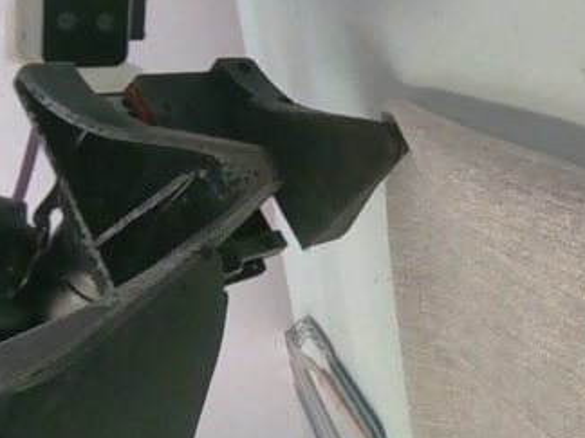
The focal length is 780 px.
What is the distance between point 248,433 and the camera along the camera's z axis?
3.159 feet

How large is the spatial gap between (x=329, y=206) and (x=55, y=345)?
0.777ft

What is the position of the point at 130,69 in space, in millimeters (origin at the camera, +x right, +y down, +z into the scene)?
(-73, -71, 382)

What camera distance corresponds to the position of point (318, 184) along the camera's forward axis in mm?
336

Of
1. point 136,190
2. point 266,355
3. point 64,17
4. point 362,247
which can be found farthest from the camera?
point 266,355

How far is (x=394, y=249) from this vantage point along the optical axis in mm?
330

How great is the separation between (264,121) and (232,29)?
0.453 m

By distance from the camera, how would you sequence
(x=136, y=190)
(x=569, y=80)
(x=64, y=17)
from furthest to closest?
1. (x=64, y=17)
2. (x=136, y=190)
3. (x=569, y=80)

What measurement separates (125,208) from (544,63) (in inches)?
6.54

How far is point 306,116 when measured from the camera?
1.094ft

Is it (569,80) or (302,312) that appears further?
(302,312)

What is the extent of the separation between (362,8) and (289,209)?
94mm

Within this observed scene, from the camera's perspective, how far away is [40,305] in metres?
0.387

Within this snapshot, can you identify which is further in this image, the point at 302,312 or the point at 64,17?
the point at 302,312

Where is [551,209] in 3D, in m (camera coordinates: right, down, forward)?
(0.068, -0.002, 0.197)

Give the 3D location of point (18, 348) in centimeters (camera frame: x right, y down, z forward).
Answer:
(-3.1, 1.5, 10.1)

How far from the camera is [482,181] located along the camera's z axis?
23.5 cm

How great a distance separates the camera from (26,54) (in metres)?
0.368

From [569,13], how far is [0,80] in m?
0.667

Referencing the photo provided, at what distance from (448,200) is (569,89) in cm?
9.0

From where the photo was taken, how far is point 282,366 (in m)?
0.942

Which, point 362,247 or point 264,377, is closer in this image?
point 362,247

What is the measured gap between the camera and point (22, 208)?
386 millimetres
